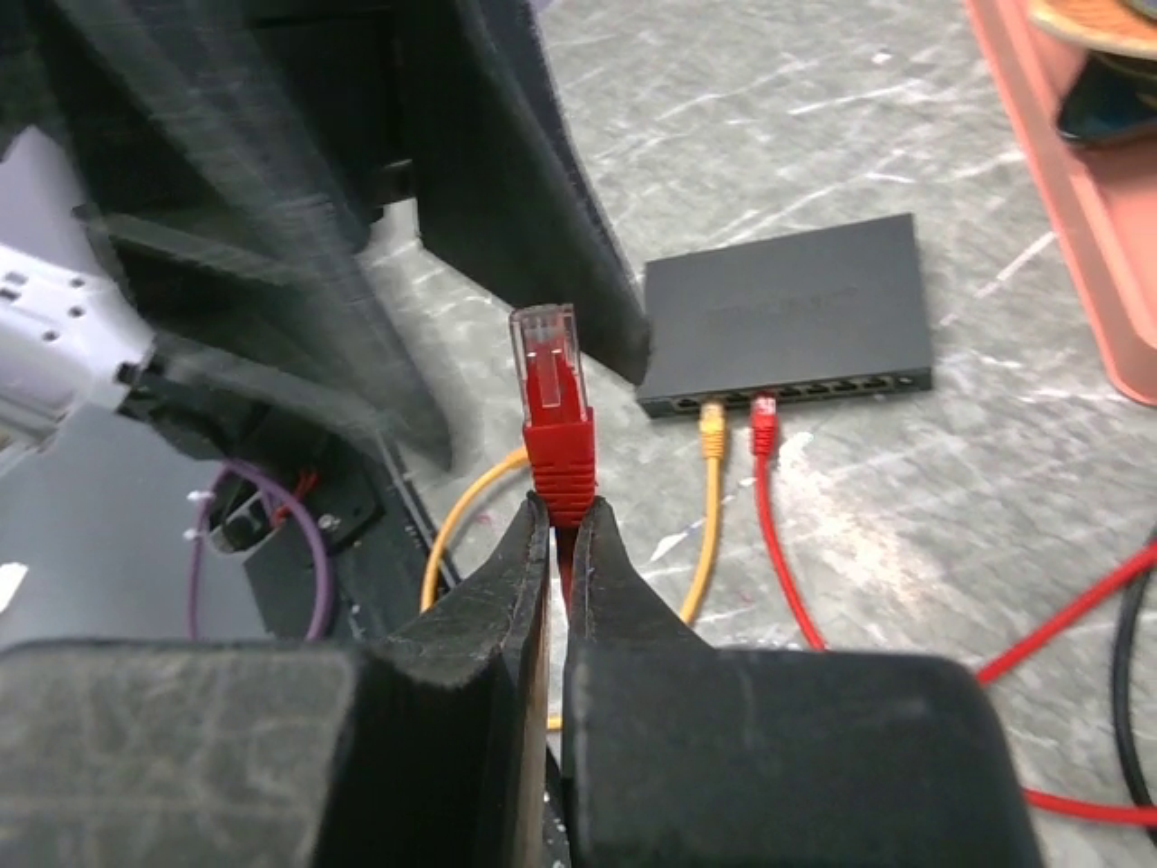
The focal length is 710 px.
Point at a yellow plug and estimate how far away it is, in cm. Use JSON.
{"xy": [713, 420], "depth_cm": 39.7}
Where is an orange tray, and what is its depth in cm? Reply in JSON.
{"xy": [1098, 194], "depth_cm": 34.2}
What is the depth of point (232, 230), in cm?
10.7
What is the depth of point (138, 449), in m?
0.629
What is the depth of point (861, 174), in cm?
44.7
